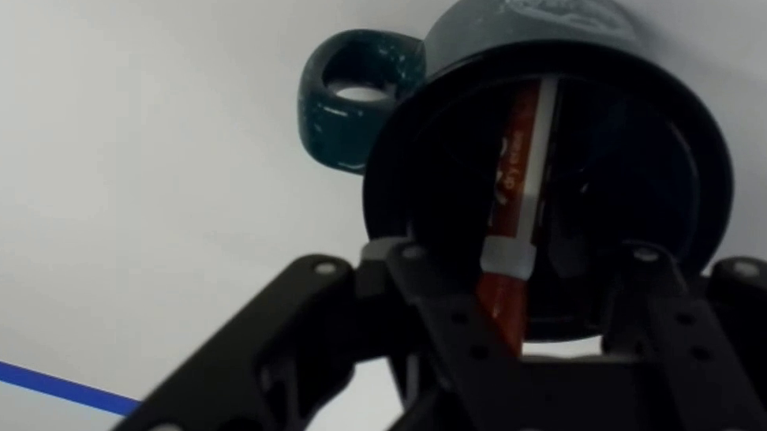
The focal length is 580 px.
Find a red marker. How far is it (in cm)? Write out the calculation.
Location: (520, 168)
Edge pixels: (491, 211), (535, 218)
Size in pixels = √((535 − 491)² + (218 − 211)²) = 45 px
Physical size ≈ 1.5 cm
Depth = focal length × physical size / size in pixels = 580 × 1.5 / 45 = 19.3 cm
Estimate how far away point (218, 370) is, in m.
0.09
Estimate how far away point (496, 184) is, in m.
0.20
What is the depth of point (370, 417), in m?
0.38
